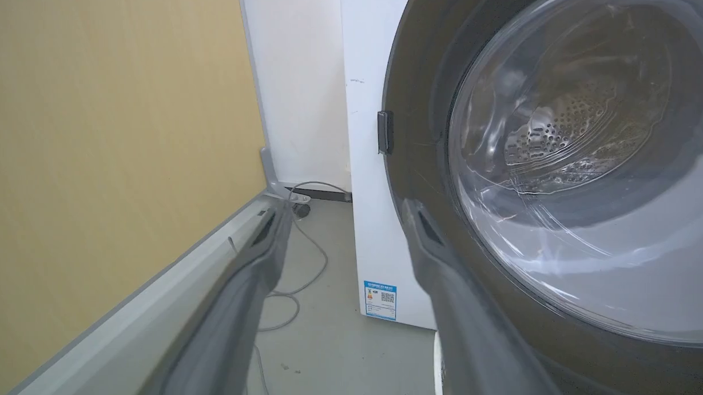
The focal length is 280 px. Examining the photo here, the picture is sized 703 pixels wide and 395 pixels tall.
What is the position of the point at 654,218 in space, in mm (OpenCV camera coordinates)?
(428, 30, 375)

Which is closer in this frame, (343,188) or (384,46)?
(384,46)

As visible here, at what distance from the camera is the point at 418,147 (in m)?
0.387

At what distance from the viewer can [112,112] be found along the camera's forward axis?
58.7 cm

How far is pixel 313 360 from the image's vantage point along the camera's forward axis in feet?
1.987

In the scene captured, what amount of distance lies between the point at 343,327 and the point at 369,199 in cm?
36.1

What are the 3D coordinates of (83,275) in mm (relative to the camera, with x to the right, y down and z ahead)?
(-583, 171, 596)

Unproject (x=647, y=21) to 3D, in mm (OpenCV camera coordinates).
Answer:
(327, -194, 280)

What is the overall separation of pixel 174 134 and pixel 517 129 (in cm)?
79.3

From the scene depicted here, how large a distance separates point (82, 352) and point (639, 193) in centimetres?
109.0

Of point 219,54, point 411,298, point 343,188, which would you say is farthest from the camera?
point 343,188

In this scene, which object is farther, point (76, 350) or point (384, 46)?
point (76, 350)

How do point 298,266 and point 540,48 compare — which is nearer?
point 540,48

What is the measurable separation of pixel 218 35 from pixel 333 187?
643 millimetres

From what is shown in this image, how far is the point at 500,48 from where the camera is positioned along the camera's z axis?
1.087 ft

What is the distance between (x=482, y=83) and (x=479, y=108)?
0.035 m

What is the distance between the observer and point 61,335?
1.872 ft

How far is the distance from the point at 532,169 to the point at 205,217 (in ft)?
2.893

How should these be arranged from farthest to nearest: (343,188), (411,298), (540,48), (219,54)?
(343,188) > (219,54) > (411,298) > (540,48)

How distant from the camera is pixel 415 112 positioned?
366 mm

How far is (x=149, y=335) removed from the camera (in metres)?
0.690

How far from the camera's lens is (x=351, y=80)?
38.6 centimetres

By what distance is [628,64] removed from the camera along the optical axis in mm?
322
